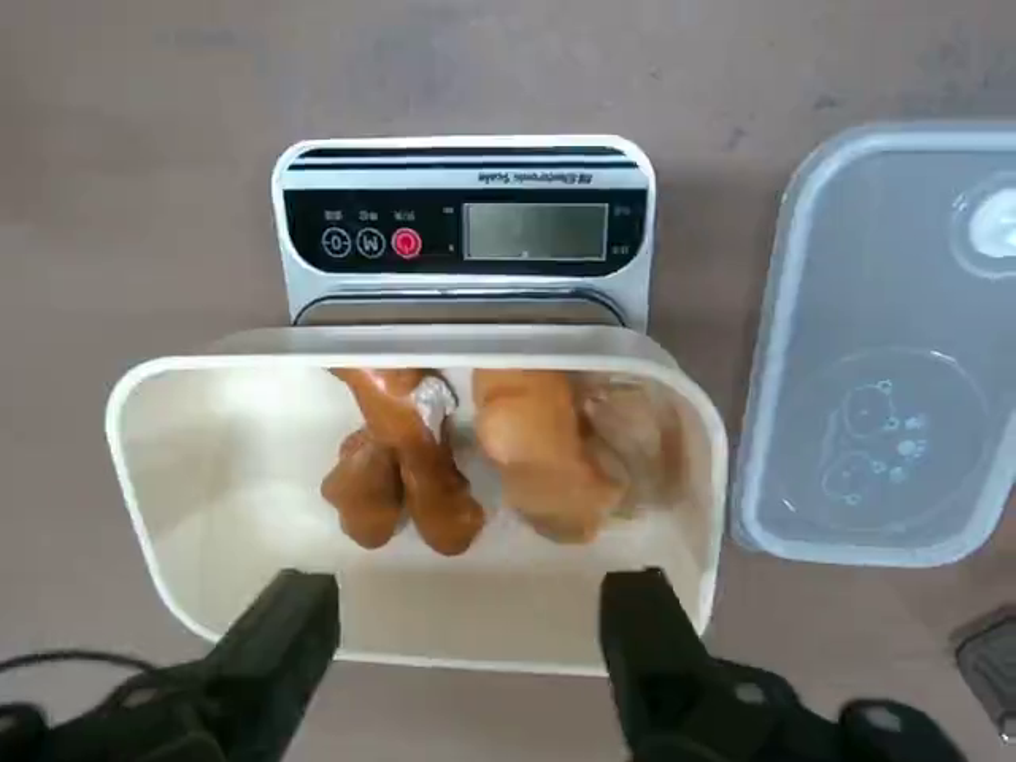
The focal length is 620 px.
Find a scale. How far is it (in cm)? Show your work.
Location: (502, 229)
Opposite edges: (277, 227), (653, 234)
Size in pixels = √((653 - 277)² + (234 - 227)²) = 376 px
True size ≈ 14.7 cm
Distance from the camera = focal length × true size / size in pixels = 620 × 14.7 / 376 = 24.2 cm
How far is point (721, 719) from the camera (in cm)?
8.7
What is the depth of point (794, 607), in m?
0.309
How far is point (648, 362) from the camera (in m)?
0.173
